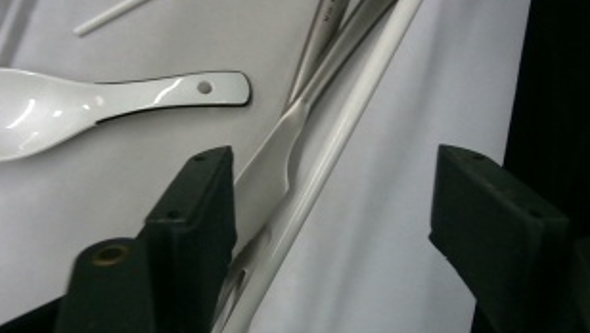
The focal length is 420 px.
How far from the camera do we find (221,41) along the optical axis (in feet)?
0.651

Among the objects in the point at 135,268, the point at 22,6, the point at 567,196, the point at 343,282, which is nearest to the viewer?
the point at 135,268

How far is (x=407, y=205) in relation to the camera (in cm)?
18.5

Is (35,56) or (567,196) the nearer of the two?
(35,56)

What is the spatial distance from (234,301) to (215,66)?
0.352ft

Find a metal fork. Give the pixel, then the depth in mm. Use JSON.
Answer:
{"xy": [278, 155], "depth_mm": 177}

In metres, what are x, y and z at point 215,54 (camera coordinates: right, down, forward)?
(-0.038, -0.054, 0.197)

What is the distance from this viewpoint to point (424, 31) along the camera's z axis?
196 mm

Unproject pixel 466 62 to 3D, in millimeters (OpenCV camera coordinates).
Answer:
(81, -50, 194)

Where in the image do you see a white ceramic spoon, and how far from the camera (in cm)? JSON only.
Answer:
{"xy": [39, 110], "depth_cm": 18.3}

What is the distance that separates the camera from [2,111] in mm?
181

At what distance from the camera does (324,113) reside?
0.629ft

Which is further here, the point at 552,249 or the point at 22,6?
the point at 22,6

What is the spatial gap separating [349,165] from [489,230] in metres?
0.109

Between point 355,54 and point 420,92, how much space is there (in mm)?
35

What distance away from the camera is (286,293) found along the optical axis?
181mm

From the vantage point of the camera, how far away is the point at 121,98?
182 millimetres

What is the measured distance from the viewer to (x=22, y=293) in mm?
184

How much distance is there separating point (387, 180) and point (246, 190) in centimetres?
6.3
